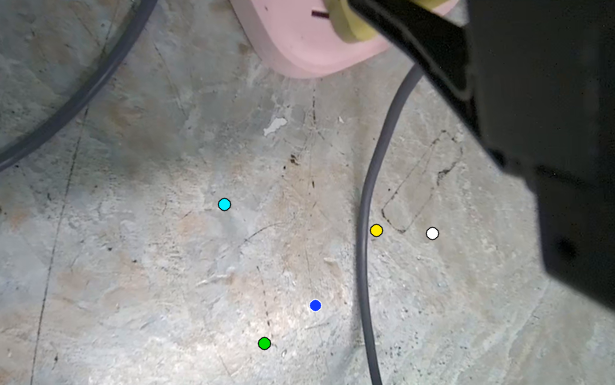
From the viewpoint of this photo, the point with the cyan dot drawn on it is 17.6 centimeters away.
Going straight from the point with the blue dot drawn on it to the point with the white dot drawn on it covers 7.2 centimeters.
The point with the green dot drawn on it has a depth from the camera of 19.2 centimeters.
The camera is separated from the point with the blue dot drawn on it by 19.8 centimeters.
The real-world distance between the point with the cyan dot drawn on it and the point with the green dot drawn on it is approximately 6.5 centimeters.
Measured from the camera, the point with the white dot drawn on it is 21.5 centimeters away.
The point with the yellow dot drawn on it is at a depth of 20.4 centimeters.
